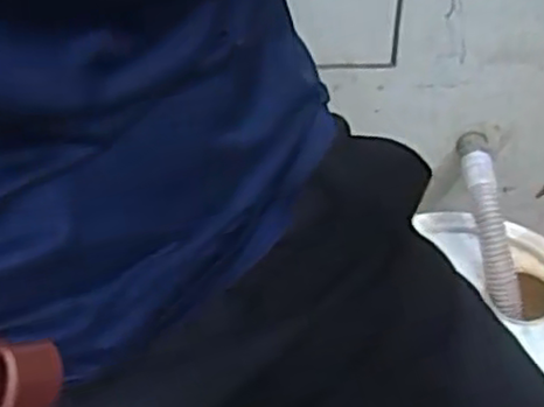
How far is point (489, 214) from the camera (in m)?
0.891
